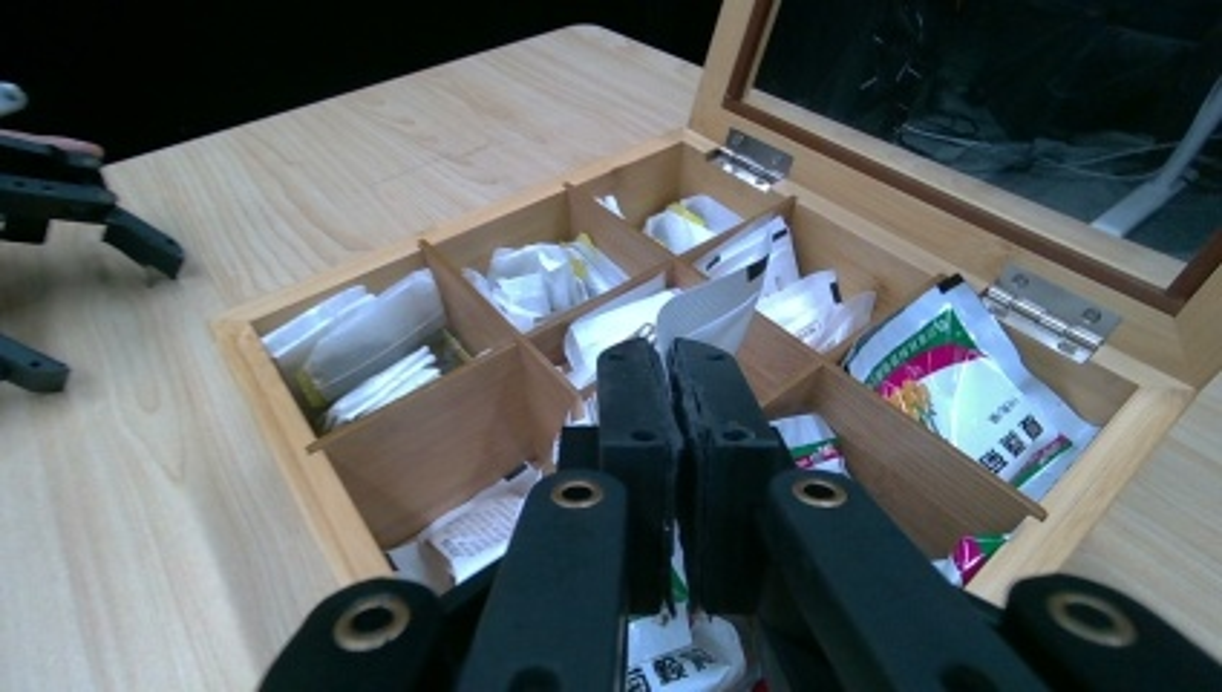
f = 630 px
**Is it true that the metal hinge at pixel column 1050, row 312 is anywhere but the right half of the image?**
no

**After a pan to centre the pale wooden compartment box at pixel column 897, row 223 that stops halfway, on which side of centre does the pale wooden compartment box at pixel column 897, row 223 remain, right or left?**
right

